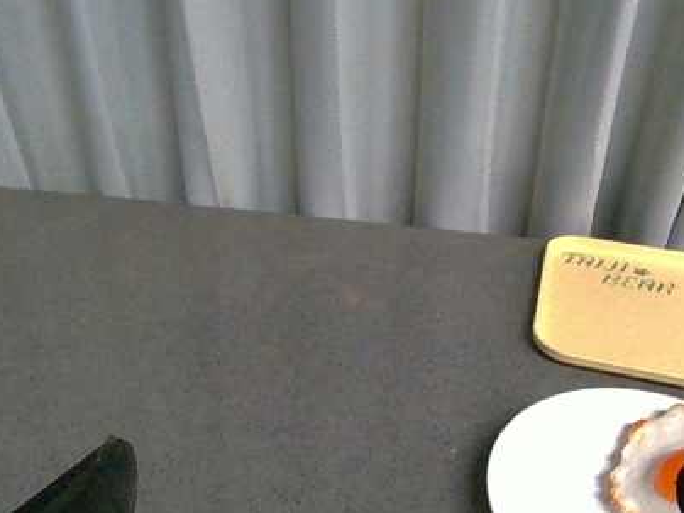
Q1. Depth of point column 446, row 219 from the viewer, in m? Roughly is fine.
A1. Maybe 0.74 m.

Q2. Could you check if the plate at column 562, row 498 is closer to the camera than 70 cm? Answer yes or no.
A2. Yes.

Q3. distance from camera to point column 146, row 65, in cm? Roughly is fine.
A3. About 73 cm from the camera.

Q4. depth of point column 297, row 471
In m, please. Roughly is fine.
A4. Maybe 0.41 m.

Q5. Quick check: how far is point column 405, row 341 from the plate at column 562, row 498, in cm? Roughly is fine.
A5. It's about 19 cm.

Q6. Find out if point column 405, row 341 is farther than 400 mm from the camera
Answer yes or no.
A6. Yes.

